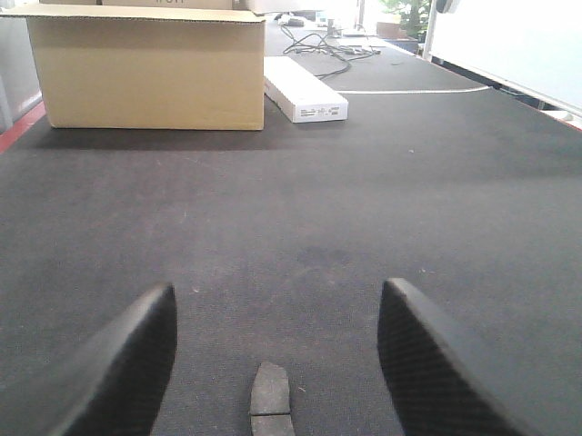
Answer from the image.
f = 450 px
What is the direct line distance between the spot at <107, 124> and the spot at <541, 246> in cm?
83 centimeters.
i need the depth for the spot at <506, 164>
Use cm.
87 centimeters.
From this vantage point, how far off is the spot at <65, 37> in cm?
86 centimeters.
What is the distance between the spot at <506, 164> and the spot at <65, 37>, measured point to point in cm?
88 centimeters.
Determine whether the spot at <472, 171> is positioned at a distance of less than 54 centimeters from the camera. Reply YES or NO.
NO.
